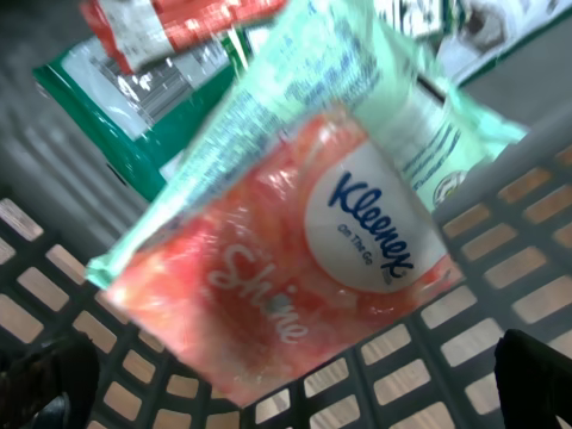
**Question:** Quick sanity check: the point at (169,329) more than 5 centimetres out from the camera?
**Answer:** yes

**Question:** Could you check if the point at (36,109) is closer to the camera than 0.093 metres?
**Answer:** no

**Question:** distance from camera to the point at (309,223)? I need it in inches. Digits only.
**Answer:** 3.5

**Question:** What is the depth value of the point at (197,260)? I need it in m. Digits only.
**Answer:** 0.093

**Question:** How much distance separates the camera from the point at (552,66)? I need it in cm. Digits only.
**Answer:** 20.4

